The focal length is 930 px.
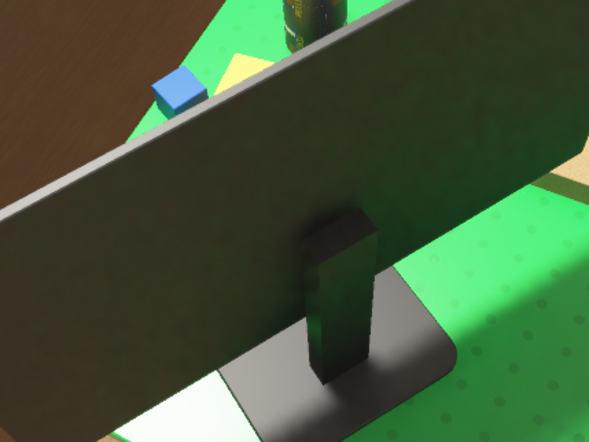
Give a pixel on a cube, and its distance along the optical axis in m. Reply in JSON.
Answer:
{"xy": [179, 92], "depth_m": 1.091}

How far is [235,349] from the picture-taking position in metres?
0.821

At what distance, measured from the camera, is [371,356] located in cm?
96.3

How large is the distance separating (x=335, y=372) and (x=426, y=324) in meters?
0.111

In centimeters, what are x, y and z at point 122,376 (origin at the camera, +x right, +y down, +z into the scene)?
(-13.6, 12.4, 73.5)

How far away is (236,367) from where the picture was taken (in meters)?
0.962

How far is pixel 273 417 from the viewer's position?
934mm

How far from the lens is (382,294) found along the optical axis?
3.268 feet

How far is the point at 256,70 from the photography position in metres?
1.115

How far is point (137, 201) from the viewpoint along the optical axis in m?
0.559

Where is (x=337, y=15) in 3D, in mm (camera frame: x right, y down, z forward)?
(50, -242, 1100)

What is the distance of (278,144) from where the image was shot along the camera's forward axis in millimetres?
601

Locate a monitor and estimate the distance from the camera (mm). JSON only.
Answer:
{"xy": [295, 203], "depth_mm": 677}

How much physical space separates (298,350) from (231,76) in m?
0.349
